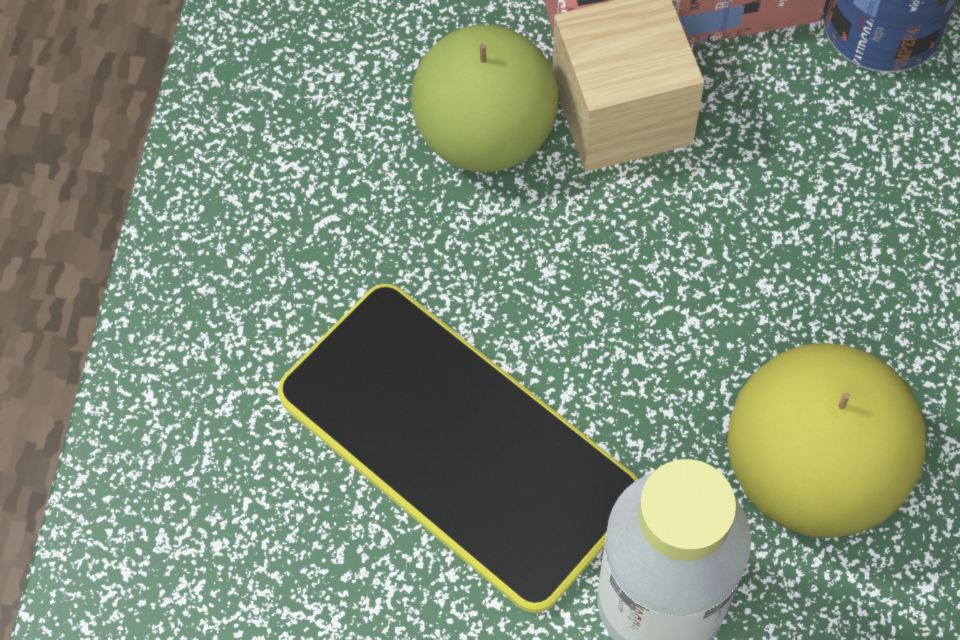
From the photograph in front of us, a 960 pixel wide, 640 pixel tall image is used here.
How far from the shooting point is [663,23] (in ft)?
2.230

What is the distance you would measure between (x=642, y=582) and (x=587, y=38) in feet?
0.794

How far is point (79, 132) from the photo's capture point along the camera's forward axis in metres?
1.600

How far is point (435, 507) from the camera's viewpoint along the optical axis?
2.086 ft

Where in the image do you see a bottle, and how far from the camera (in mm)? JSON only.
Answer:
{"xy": [673, 555], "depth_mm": 527}

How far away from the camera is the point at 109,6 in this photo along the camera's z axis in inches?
65.44

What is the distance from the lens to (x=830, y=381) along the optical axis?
59.2 cm

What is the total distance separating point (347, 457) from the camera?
0.647 m

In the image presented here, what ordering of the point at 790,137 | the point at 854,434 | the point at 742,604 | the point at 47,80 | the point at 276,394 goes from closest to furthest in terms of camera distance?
the point at 854,434
the point at 742,604
the point at 276,394
the point at 790,137
the point at 47,80

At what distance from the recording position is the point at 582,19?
0.681 metres

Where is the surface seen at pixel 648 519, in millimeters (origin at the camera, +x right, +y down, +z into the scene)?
(53, 63, 523)

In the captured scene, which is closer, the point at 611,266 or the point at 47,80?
the point at 611,266

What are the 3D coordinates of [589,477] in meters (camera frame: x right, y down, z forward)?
(0.042, 0.061, 0.640)

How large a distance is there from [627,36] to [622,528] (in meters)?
0.227

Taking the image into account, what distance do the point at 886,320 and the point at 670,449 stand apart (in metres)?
0.106

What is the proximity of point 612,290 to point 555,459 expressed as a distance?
0.081 meters

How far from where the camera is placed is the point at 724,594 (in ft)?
1.802

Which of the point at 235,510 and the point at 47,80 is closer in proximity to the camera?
the point at 235,510
